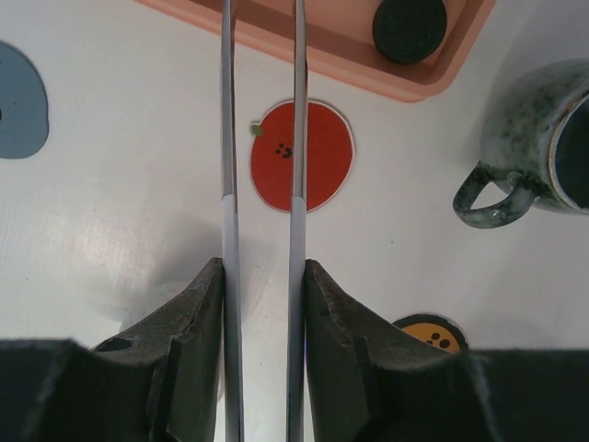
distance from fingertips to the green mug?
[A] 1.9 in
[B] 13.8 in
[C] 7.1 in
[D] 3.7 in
C
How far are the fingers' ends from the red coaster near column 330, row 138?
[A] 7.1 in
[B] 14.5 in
A
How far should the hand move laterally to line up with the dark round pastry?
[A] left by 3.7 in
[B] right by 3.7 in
B
